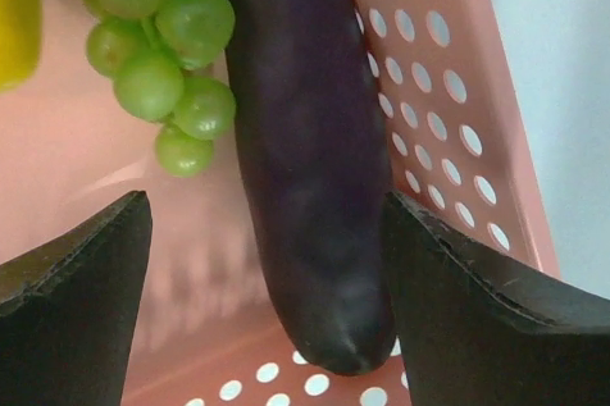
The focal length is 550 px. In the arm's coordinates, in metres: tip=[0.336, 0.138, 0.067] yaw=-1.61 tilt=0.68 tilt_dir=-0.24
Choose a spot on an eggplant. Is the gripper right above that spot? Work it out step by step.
Eggplant: at (309, 118)
Spot straight below the gripper: (260, 192)
Offset right in the image ≈ 0.014 m
Offset up in the image ≈ 0.022 m
Image right, in the arm's axes = (cos(yaw), sin(yaw)) = (cos(-1.61), sin(-1.61)) = (-0.039, -0.999)
Image up, in the arm's axes = (-sin(yaw), cos(yaw)) = (0.999, -0.039)
Move = offset right × image right + offset up × image up = 0.014 × (-0.039, -0.999) + 0.022 × (0.999, -0.039) = (0.021, -0.015) m
Target = tip + move = (0.336, 0.138) + (0.021, -0.015) = (0.357, 0.123) m
Distance to move = √(0.021² + (-0.015)²) = 0.026 m
Lined up (within 0.02 m)? 0.026 ≥ 0.02, so no
